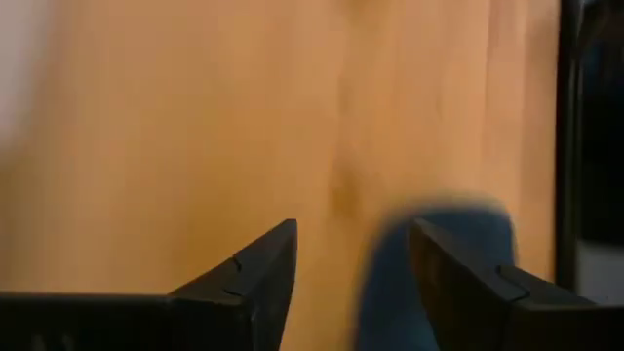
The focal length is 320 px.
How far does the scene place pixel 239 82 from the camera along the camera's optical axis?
232 millimetres

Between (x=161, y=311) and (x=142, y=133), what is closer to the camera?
(x=161, y=311)

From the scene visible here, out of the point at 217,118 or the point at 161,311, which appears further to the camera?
the point at 217,118

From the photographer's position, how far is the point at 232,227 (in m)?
0.224

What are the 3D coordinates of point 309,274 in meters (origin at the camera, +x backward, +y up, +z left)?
(-0.240, -0.073, 0.004)

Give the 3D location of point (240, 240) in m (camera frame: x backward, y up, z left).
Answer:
(-0.225, -0.044, 0.053)

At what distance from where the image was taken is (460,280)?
6.8 cm

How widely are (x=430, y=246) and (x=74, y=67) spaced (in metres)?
0.233

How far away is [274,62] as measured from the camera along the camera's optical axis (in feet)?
0.794

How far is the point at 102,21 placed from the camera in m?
0.204

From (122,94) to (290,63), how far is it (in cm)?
12.0

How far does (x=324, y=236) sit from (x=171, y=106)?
0.145 meters

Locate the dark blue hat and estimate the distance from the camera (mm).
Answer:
(429,284), 79 mm

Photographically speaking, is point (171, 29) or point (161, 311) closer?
point (161, 311)

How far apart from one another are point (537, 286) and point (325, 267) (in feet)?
0.626

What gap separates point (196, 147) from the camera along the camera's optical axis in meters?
0.220

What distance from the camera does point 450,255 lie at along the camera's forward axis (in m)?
0.074

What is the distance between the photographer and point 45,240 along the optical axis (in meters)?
0.189
